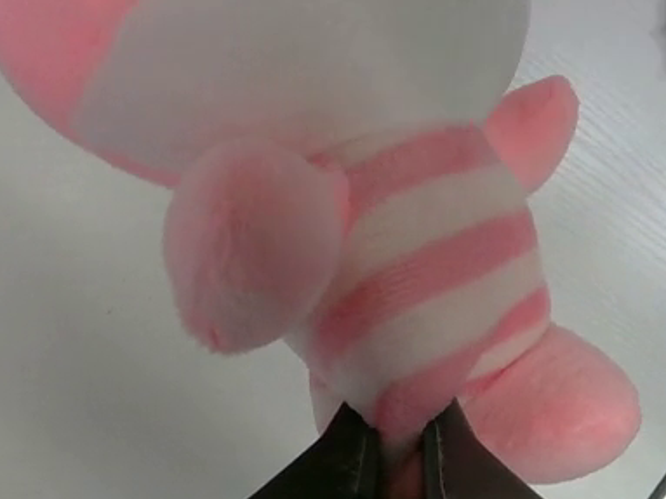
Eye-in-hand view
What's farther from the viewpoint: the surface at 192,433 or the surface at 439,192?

The surface at 192,433.

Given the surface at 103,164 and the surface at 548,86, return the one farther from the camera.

The surface at 103,164.

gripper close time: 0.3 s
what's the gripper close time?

0.3 s

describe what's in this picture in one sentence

A pink and white plush toy with a striped body is held at its lower end by a dark gripper, over a pale surface.

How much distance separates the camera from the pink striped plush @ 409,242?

0.121 m.

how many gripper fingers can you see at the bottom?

two fingers

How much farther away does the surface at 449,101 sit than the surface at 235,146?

0.023 m.

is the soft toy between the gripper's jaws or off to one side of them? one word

between

